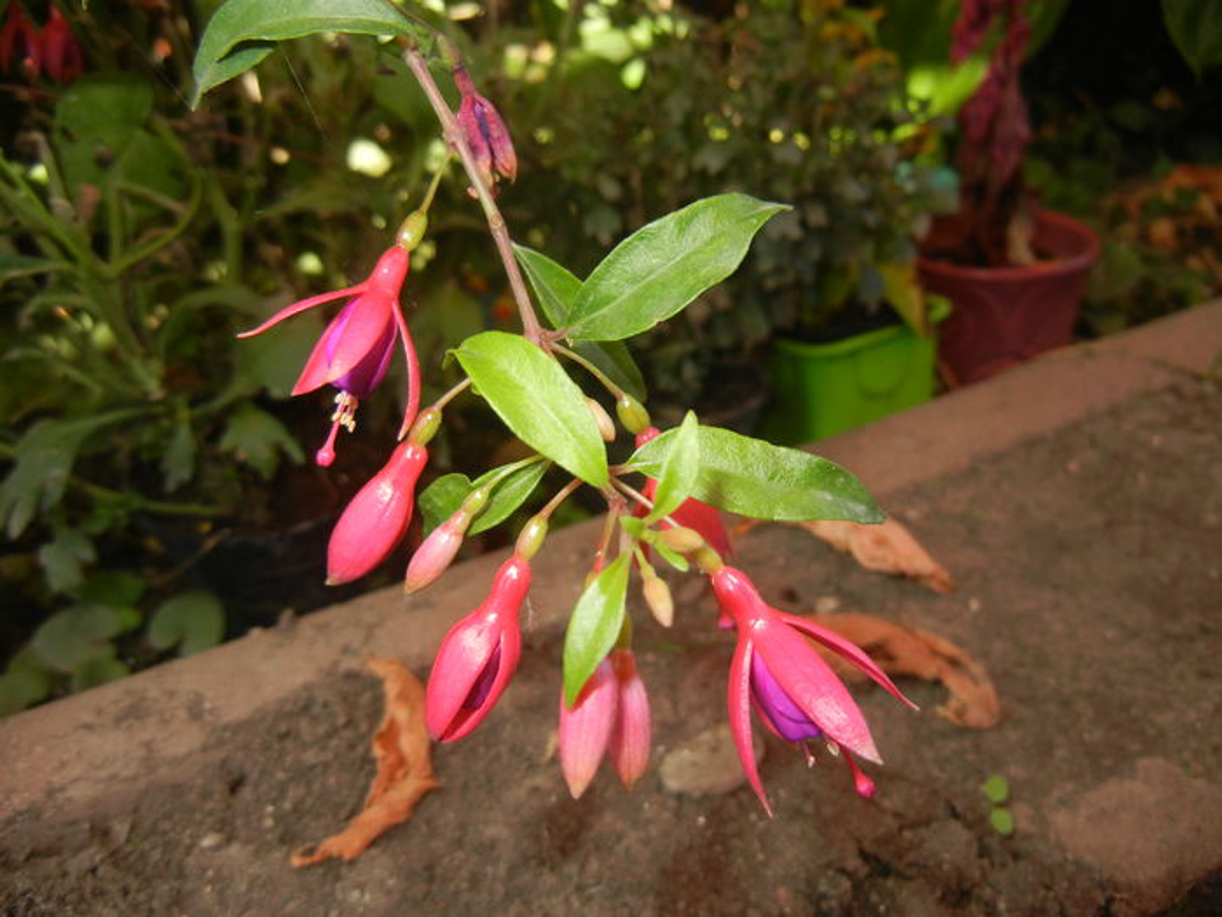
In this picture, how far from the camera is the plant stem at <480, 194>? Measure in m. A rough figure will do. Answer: It's roughly 0.29 metres from the lens.
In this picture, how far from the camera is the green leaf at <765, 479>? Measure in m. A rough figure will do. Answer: It's roughly 0.28 metres from the lens.
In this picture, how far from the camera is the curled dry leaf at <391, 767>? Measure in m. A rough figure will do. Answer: It's roughly 0.39 metres from the lens.
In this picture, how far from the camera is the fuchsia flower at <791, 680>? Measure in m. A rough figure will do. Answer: It's roughly 0.27 metres from the lens.
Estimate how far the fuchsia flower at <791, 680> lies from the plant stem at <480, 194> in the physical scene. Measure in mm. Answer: They're about 111 millimetres apart.
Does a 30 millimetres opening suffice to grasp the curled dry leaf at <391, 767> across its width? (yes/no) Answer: Yes.
